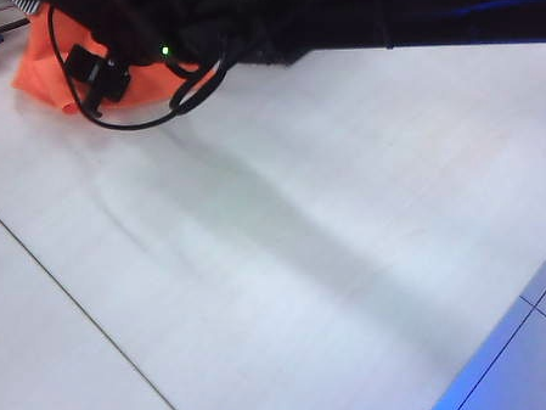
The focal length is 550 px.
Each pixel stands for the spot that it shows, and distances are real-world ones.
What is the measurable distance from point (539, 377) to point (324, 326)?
1.004 meters

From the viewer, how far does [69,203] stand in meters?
0.502

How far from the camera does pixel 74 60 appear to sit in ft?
1.653

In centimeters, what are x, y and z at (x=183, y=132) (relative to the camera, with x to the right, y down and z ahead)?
(-9.0, -7.3, 54.9)

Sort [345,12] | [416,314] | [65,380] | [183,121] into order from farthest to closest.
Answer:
[183,121], [416,314], [65,380], [345,12]

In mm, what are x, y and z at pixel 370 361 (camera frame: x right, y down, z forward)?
(80, 129, 453)

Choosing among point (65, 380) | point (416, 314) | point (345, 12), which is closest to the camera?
point (345, 12)

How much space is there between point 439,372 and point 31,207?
0.382 metres

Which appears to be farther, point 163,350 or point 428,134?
point 428,134

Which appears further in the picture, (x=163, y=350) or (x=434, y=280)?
(x=434, y=280)

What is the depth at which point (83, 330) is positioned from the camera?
44.9 centimetres

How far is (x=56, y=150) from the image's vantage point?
528mm

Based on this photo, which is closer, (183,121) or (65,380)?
(65,380)

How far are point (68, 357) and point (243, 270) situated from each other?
0.516ft

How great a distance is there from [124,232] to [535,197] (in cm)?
39.3

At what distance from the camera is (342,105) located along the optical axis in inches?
22.84

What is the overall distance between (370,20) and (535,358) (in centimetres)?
117.3

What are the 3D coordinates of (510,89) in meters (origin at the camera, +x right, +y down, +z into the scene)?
(0.258, -0.126, 0.608)

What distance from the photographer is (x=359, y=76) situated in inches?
23.69

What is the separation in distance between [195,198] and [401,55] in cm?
29.0

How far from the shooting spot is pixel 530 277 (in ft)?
1.644

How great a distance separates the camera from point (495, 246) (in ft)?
1.685

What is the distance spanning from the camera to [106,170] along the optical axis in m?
0.522
